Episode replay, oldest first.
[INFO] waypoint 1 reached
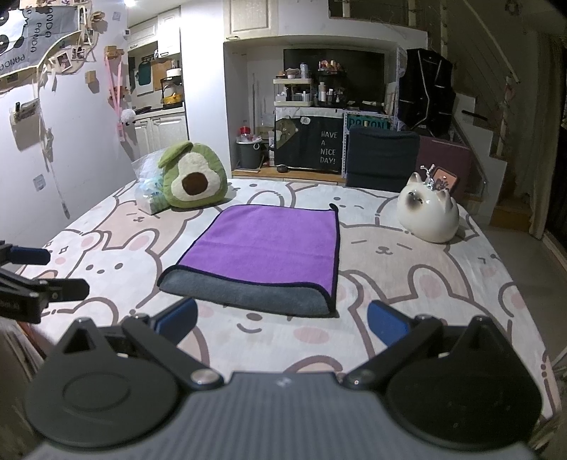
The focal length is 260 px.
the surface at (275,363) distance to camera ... 0.32 m.
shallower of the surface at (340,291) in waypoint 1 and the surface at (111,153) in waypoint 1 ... The surface at (340,291) in waypoint 1.
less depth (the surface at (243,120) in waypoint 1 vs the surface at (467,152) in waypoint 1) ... The surface at (467,152) in waypoint 1.
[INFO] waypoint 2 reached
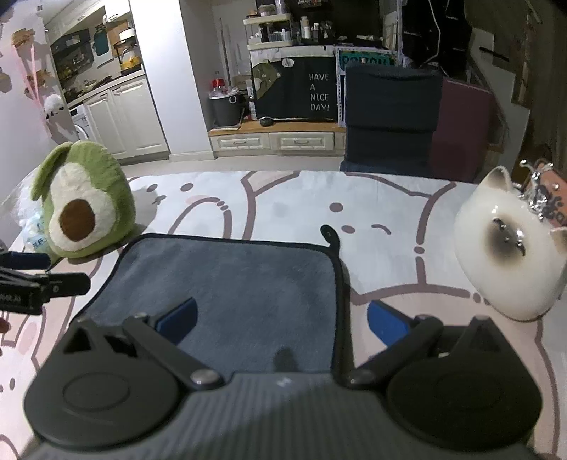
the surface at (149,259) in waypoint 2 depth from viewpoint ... 0.32 m.
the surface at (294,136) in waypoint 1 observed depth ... 2.24 m.
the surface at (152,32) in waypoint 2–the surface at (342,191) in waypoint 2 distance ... 2.05 m.
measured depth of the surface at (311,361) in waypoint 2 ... 0.20 m.
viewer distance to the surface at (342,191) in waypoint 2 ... 0.39 m.
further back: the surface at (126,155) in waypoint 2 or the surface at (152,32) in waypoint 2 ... The surface at (126,155) in waypoint 2.
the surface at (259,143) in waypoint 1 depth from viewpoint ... 2.39 m.
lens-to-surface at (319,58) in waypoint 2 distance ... 1.48 m.
